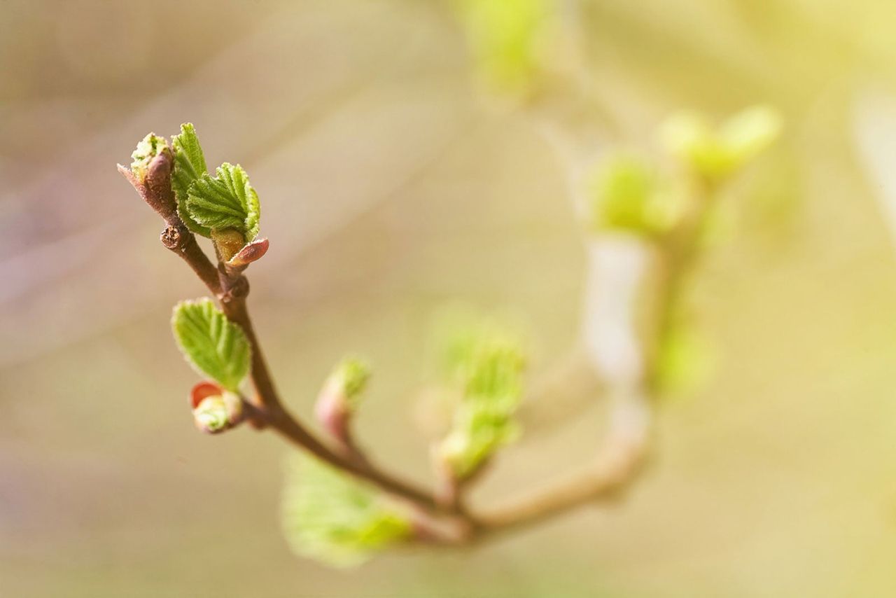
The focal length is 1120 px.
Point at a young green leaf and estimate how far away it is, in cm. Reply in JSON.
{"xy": [337, 515], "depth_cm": 18.7}
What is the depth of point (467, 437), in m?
0.168
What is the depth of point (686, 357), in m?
0.224
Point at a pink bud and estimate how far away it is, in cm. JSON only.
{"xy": [333, 409], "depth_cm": 15.7}
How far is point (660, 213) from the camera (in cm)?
21.7
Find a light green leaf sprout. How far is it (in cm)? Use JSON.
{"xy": [483, 394], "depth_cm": 17.3}
